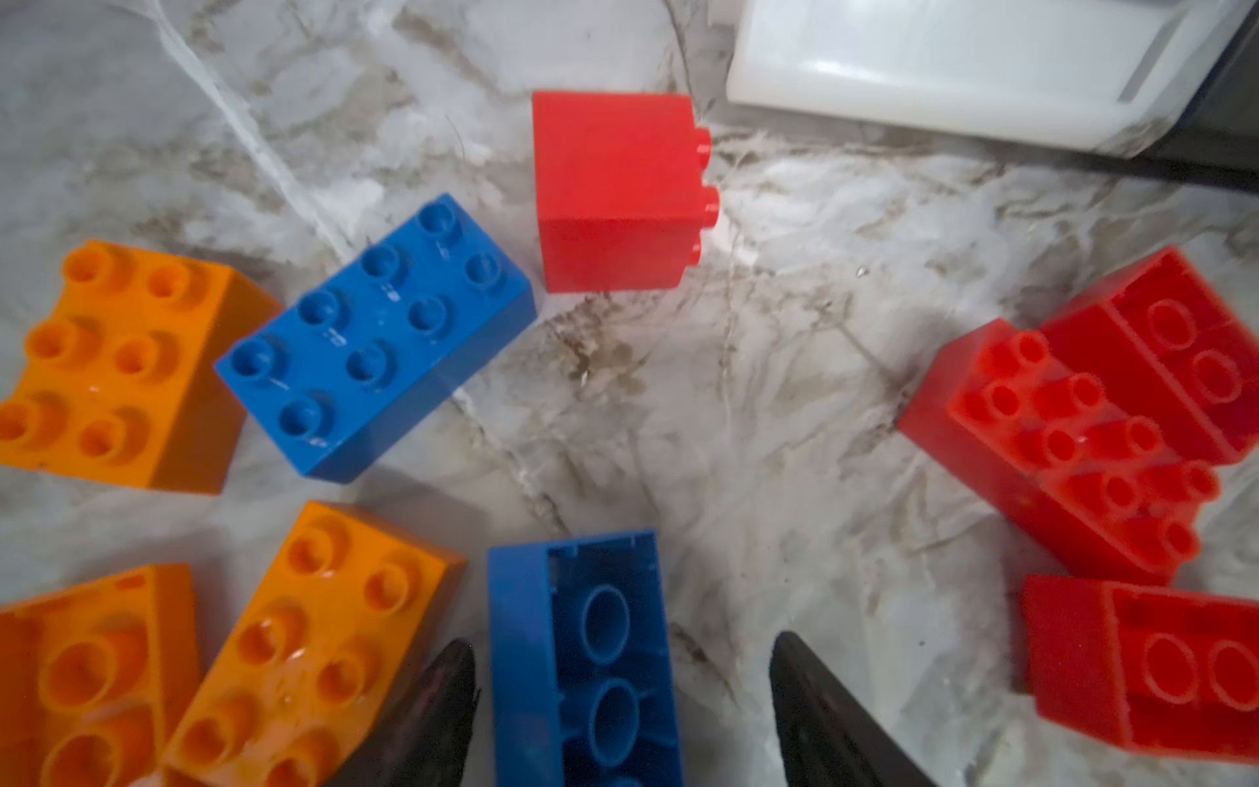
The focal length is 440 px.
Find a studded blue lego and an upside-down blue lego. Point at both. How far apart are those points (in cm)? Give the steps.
Studded blue lego: pixel (375, 342), depth ≈ 10.1 cm
Upside-down blue lego: pixel (585, 667), depth ≈ 8.6 cm
Gap in the image plane ≈ 7.9 cm
Depth gap = 10.1 − 8.6 = 1.5 cm
Straight-line distance = √(gap in the image plane² + depth gap²) = √(7.9² + 1.5²) = 8.0 cm
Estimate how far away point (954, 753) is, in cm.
11.0
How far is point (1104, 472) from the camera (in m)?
0.107
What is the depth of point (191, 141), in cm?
12.6
